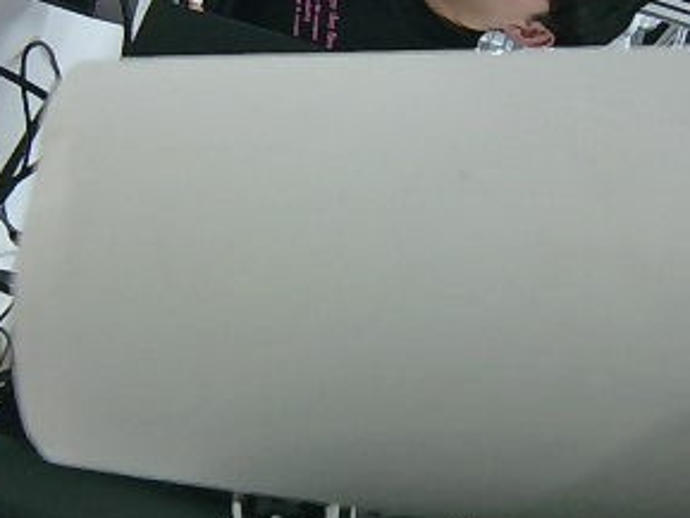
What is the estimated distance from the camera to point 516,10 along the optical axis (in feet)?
4.45

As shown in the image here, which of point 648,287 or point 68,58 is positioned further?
point 68,58

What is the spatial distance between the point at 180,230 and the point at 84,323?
0.057 feet

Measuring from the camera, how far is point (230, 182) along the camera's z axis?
0.422 feet

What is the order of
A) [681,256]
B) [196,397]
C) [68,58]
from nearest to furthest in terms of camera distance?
[681,256] → [196,397] → [68,58]

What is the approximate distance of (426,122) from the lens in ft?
0.41

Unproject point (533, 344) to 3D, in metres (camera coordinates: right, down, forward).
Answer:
(0.020, 0.009, 0.116)

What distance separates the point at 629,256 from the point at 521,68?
27 mm

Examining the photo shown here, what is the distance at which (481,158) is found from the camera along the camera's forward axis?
0.394ft

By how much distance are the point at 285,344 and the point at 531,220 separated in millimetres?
31

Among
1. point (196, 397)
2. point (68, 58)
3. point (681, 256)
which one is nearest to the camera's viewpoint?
point (681, 256)

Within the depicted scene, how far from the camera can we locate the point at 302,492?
0.14 metres

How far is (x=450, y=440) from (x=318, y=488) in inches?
0.86

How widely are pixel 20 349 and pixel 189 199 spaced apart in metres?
0.03

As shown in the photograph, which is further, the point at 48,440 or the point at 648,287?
the point at 48,440

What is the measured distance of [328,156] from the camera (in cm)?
12.6

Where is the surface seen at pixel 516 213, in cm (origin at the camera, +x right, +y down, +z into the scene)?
(1.8, -0.5, 11.7)

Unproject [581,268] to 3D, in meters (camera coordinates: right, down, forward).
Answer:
(0.025, 0.001, 0.114)

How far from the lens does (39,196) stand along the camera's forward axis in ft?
0.45

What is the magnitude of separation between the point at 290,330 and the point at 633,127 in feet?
0.14

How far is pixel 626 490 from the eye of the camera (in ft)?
0.39

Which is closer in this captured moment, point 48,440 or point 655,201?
point 655,201

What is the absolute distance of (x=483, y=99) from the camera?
0.12 metres
